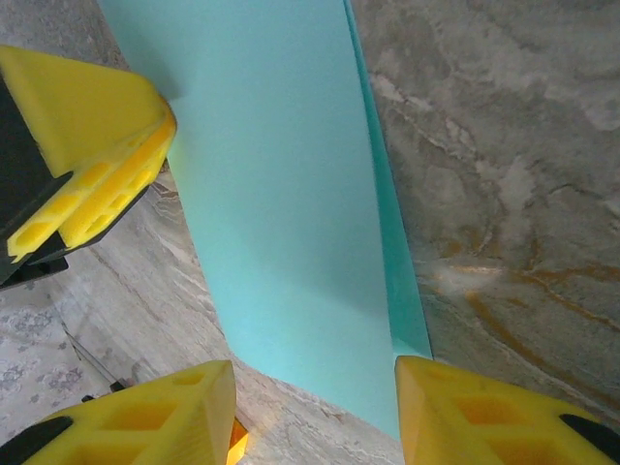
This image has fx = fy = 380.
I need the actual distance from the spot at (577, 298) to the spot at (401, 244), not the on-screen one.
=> 3.6 cm
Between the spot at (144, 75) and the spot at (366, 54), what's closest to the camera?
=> the spot at (366, 54)
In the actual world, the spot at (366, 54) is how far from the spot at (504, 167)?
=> 3.5 cm
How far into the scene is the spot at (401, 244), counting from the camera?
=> 9.1 cm
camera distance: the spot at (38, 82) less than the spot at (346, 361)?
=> yes
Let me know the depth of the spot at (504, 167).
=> 6.9 cm
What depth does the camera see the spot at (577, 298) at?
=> 6.9 cm
